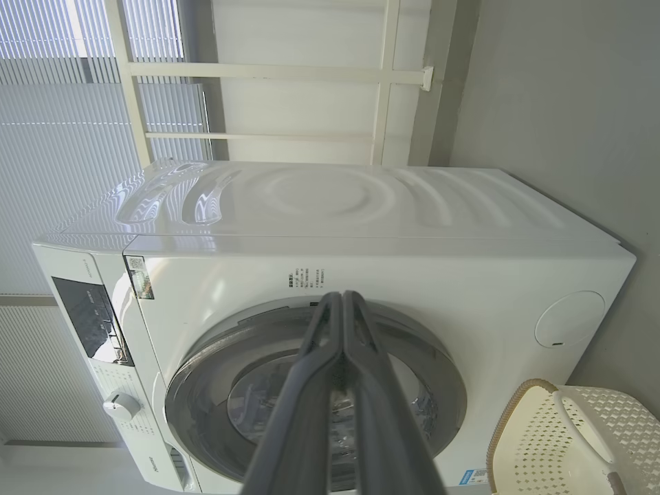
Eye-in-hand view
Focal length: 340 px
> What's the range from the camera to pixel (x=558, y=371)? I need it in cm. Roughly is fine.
About 48 centimeters from the camera.
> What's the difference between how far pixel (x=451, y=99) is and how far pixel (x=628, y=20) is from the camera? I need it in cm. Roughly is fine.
46 centimeters farther.
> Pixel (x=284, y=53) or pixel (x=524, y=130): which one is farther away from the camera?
That's pixel (x=284, y=53).
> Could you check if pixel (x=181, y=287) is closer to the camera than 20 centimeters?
no
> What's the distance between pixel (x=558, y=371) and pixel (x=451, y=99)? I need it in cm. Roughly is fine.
It comes to 73 centimeters.
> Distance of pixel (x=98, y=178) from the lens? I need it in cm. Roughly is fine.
The camera is 119 centimeters from pixel (x=98, y=178).
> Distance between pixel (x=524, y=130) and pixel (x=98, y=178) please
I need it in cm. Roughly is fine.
I'd say 134 centimeters.
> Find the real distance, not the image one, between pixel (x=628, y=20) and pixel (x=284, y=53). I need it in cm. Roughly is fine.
Somewhere around 82 centimeters.
